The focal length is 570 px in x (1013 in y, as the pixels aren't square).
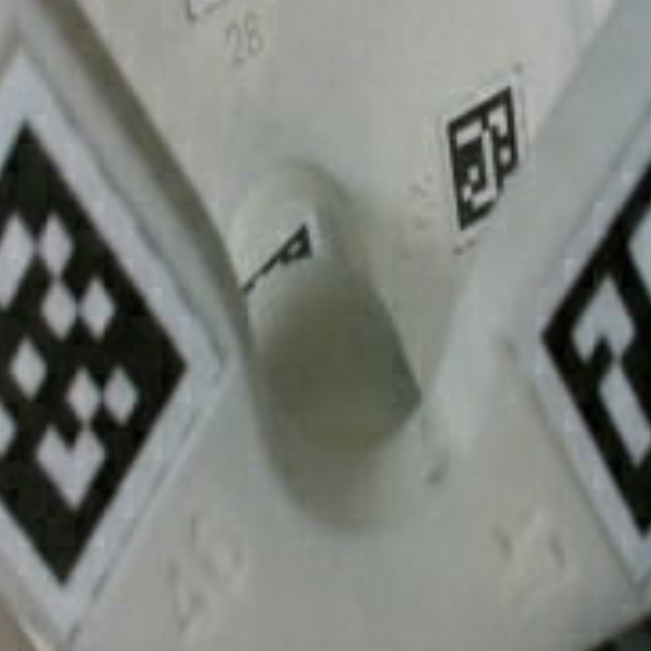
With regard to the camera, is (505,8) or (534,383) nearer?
(534,383)

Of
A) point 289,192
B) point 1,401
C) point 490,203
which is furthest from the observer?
point 490,203

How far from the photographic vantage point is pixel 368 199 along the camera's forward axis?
0.587 feet

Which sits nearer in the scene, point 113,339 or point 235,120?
point 113,339

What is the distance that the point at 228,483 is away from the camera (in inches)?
2.40

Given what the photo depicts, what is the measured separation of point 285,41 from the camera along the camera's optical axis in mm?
166

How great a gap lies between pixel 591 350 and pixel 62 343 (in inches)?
2.11

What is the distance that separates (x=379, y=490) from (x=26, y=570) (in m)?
0.040

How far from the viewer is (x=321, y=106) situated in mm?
171

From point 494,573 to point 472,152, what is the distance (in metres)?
0.124

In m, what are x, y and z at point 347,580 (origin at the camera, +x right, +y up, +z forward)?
(0.003, -0.017, 0.066)

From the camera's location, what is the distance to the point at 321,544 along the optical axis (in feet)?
0.212

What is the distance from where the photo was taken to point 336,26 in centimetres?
16.7

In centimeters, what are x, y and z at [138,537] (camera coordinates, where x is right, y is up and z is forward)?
(-2.0, -1.3, 6.1)

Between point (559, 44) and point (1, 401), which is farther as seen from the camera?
point (559, 44)

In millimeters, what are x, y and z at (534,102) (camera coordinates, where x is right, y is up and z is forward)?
(64, 39, 178)

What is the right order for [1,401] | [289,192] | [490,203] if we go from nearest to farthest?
[1,401] → [289,192] → [490,203]

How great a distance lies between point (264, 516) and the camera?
63 mm

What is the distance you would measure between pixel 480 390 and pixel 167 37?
0.126 m

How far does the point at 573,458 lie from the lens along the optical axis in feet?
0.208

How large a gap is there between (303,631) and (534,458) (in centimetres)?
2.9

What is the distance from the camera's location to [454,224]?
0.183 m
